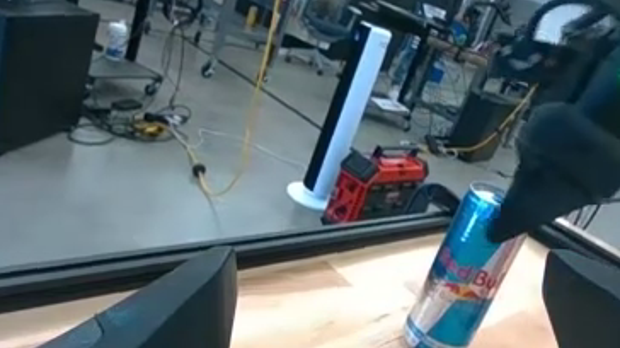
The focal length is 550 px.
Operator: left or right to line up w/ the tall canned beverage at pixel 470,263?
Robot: right
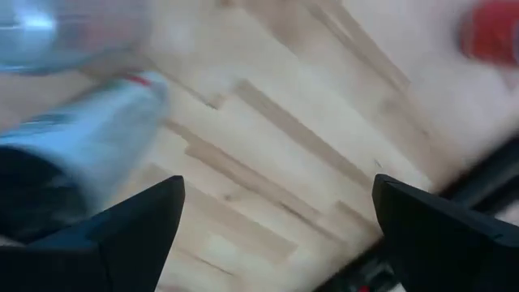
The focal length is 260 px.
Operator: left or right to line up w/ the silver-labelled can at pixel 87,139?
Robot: left
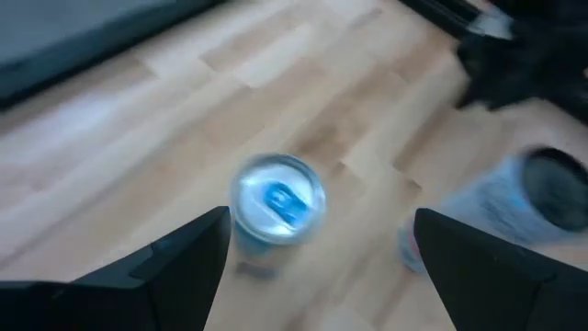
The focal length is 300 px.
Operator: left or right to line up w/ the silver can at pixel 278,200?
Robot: left
